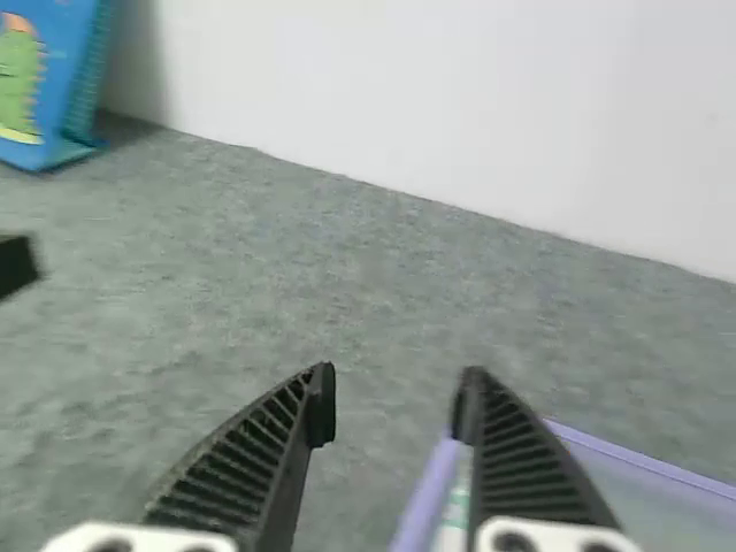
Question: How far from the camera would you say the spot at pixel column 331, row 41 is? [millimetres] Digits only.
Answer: 469

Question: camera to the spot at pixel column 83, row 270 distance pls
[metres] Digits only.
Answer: 0.389

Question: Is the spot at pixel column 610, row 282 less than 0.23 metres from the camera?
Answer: No

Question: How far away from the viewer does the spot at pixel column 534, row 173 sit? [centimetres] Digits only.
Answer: 47.2

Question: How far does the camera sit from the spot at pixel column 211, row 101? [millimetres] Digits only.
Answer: 548

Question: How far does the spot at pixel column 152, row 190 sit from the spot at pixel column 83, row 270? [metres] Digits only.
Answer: 0.121

